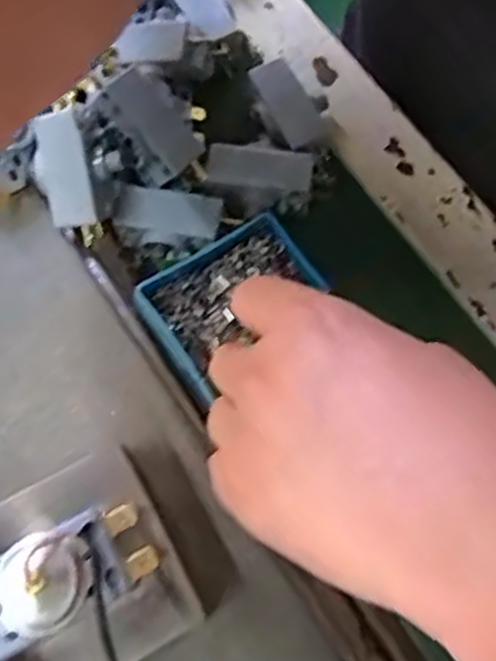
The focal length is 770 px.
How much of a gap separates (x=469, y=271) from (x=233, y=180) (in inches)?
4.39

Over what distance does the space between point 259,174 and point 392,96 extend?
0.085m

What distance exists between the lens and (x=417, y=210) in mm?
356

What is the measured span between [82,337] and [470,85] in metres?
0.210

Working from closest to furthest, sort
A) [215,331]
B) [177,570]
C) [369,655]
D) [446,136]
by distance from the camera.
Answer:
[177,570]
[369,655]
[215,331]
[446,136]

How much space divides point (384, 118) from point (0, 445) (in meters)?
0.228

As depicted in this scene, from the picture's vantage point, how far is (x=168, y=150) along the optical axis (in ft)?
1.041

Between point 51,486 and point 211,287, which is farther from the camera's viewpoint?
point 211,287

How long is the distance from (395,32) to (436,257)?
0.106 metres

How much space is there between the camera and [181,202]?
33.4cm

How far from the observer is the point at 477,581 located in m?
0.193

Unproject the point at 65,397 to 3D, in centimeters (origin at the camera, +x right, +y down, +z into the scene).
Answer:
(-7.2, 2.6, 30.2)

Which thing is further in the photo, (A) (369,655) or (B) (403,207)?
(B) (403,207)

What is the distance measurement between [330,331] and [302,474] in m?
0.043

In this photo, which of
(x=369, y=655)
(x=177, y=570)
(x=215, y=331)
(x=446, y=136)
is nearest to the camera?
(x=177, y=570)

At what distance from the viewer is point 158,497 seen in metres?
0.291

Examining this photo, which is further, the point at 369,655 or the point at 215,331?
the point at 215,331

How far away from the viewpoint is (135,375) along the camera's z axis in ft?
1.019

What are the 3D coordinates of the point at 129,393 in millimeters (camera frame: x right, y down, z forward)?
(-47, 24, 307)

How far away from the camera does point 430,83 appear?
1.183ft

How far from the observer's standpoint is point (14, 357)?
301 mm

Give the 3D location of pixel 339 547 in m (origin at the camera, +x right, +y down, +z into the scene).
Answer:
(0.024, 0.058, 0.217)

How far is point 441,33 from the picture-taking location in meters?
0.349
